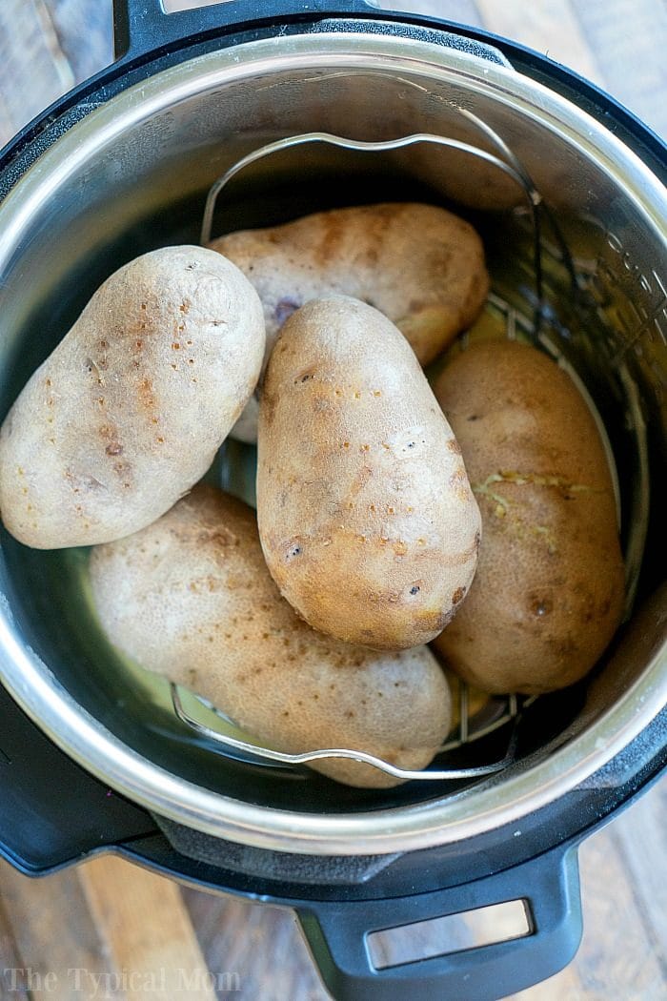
Okay, and how long is the brown potato at (261, 643)?
11.7 centimetres
What's the depth to the brown potato at (261, 643)?
40.0 centimetres
